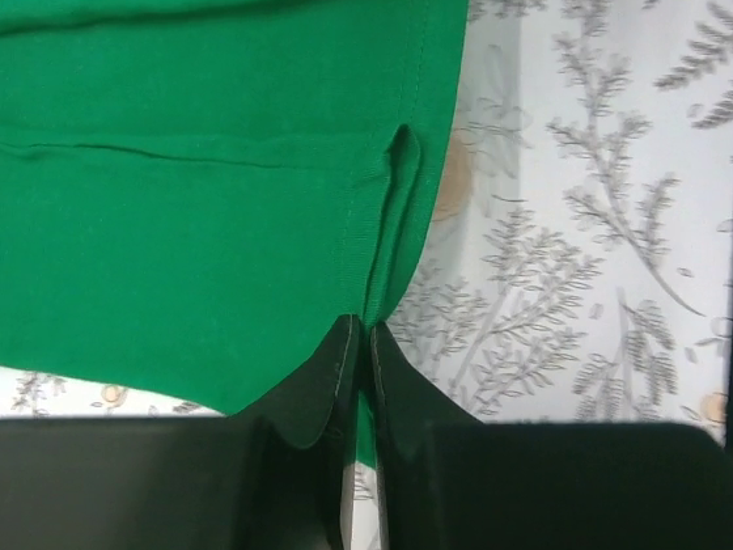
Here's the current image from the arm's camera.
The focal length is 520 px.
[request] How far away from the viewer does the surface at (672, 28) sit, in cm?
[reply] 18.1 centimeters
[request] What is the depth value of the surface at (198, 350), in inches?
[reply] 8.0 inches
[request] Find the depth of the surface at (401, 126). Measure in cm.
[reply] 19.0 centimeters
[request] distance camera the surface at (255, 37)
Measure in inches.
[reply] 7.9 inches
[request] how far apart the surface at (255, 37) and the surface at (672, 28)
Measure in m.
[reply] 0.155 meters
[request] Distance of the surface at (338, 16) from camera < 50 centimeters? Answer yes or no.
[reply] yes
